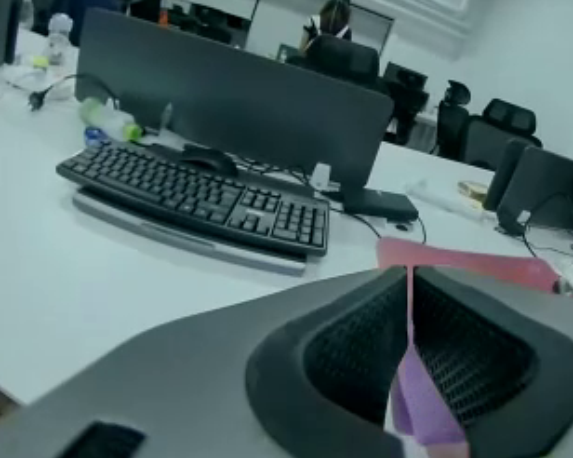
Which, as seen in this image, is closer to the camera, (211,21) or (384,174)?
(384,174)

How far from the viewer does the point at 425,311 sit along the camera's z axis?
0.332ft

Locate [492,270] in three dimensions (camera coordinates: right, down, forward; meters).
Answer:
(0.396, 0.114, 0.487)

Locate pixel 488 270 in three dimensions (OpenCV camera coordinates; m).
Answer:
(0.385, 0.112, 0.486)

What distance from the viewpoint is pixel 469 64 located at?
7.725ft

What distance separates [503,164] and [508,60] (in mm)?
2182

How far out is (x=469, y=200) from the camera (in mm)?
727

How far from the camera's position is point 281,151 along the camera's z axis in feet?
2.157

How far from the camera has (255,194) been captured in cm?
50.9

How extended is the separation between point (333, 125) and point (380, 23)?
3.276 meters

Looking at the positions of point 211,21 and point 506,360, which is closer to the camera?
point 506,360

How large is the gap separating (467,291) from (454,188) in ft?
3.023

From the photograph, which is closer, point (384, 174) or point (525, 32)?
point (384, 174)

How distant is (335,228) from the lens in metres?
0.559

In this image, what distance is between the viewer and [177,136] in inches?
26.68

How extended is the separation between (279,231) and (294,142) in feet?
0.920

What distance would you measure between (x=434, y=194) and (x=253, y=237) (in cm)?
54.0

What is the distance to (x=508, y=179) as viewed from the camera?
61.5cm

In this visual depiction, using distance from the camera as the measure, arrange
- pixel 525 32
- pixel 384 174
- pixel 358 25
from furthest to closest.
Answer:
1. pixel 358 25
2. pixel 525 32
3. pixel 384 174

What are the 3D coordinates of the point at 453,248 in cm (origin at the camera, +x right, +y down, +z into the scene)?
(34.4, 6.2, 55.0)

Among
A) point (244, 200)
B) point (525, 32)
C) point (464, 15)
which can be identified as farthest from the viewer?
point (464, 15)

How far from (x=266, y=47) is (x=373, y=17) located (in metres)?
1.435

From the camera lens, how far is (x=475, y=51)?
88.28 inches
